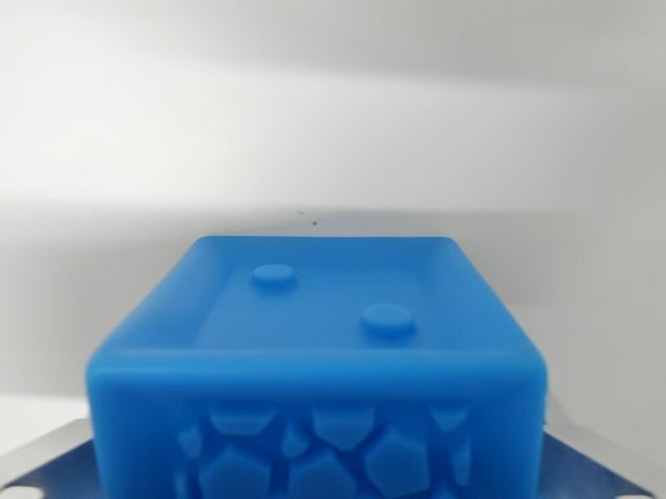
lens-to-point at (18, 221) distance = 10.9 centimetres.
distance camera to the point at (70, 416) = 12.3 centimetres.
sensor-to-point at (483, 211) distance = 10.7 centimetres.
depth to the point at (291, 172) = 10.5 centimetres.
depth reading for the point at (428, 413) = 6.6 centimetres.
